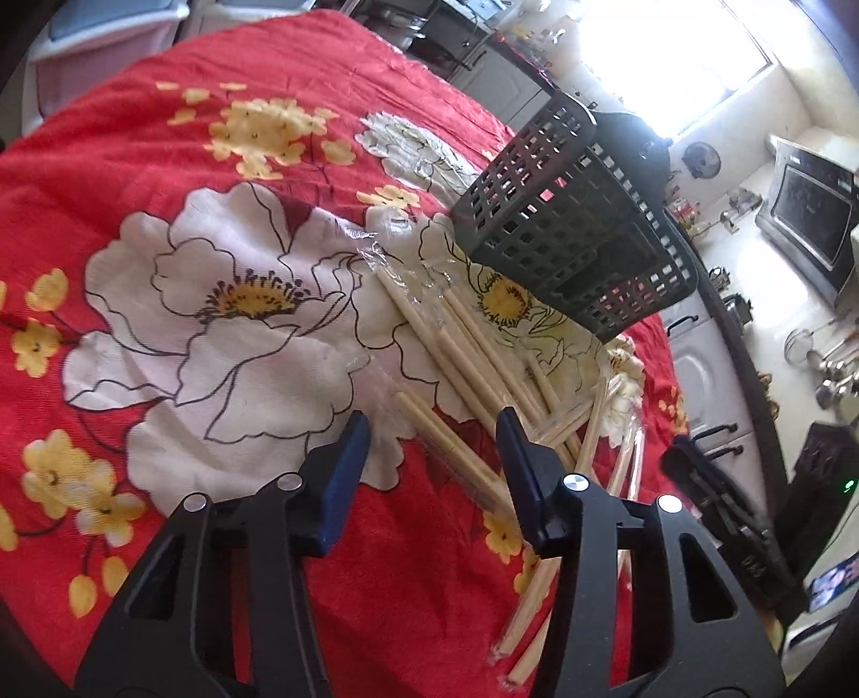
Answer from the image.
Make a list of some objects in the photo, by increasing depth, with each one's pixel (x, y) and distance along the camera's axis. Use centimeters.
wrapped wooden chopsticks: [531, 600]; 11.2 cm
wrapped wooden chopsticks: [486, 487]; 13.3 cm
dark green plastic basket: [570, 211]; 16.7 cm

